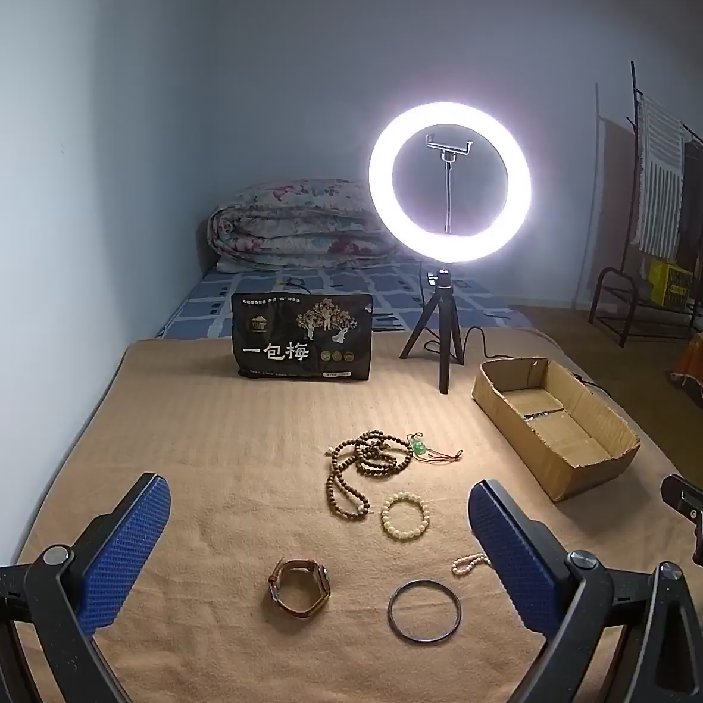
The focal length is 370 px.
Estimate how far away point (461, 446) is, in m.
0.479
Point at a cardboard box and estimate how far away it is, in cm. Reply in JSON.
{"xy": [560, 428], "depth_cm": 48.8}
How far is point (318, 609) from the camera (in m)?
0.290
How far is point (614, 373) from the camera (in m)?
1.262
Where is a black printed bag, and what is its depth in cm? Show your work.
Position in the image: (283, 334)
Edges: (232, 333), (371, 337)
Span in the image = sqrt((371 - 232)^2 + (337 - 333)^2) = 139 px
Physical span ≈ 23.6 cm
Depth = focal length * physical span / span in the image = 370 * 23.6 / 139 = 62.8 cm
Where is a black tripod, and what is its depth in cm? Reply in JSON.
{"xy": [441, 299], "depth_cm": 58.9}
